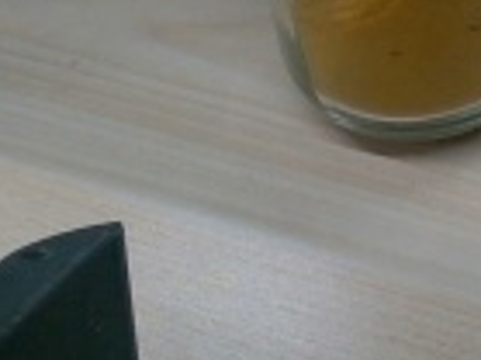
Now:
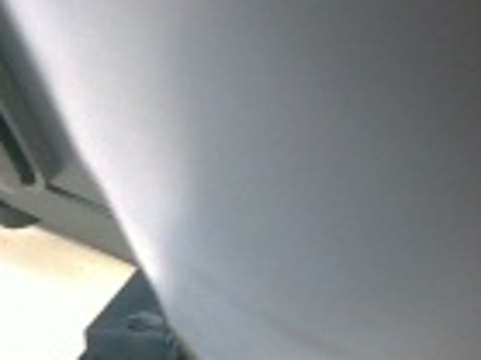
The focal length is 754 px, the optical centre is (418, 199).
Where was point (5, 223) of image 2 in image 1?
out of view
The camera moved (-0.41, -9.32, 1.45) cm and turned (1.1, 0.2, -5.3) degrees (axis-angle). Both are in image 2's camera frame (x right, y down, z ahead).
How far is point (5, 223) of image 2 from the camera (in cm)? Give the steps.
Same point in image 1: out of view, so can't triangulate
Estimated depth ≈ 21.4 cm
